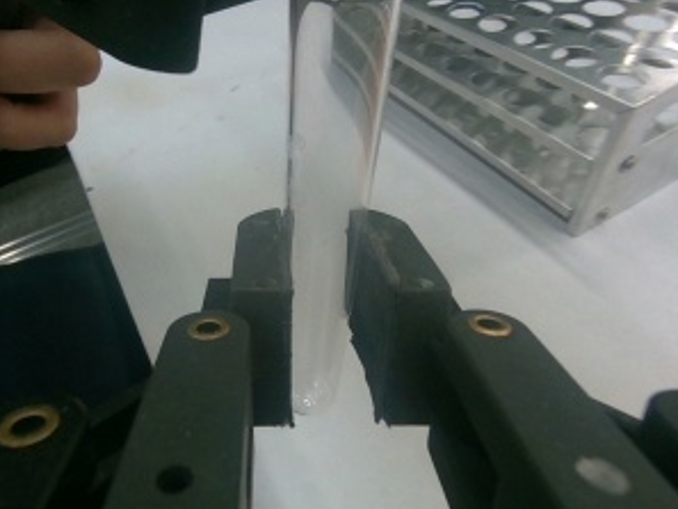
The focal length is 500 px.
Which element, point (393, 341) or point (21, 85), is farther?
point (21, 85)

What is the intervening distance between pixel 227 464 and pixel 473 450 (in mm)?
35

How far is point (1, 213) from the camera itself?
123.1 cm

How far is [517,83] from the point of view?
0.257 meters

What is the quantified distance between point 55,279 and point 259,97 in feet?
0.634

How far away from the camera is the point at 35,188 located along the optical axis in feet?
4.230

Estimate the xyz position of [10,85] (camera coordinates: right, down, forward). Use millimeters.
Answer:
(-106, -55, 148)

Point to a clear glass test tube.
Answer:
(329, 190)

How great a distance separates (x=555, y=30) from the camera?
25.2 centimetres

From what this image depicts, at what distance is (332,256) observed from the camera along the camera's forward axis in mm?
87

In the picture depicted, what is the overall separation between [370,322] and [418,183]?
0.709ft

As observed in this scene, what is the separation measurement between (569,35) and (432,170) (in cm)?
9.3

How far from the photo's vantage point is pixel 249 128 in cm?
33.9

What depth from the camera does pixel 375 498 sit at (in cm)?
17.9

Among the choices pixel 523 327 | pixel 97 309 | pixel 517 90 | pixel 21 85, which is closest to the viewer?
pixel 523 327

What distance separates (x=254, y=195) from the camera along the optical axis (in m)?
0.293

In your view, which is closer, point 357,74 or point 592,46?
point 357,74

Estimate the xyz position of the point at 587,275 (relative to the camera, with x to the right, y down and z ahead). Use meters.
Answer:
(0.115, 0.010, 0.244)
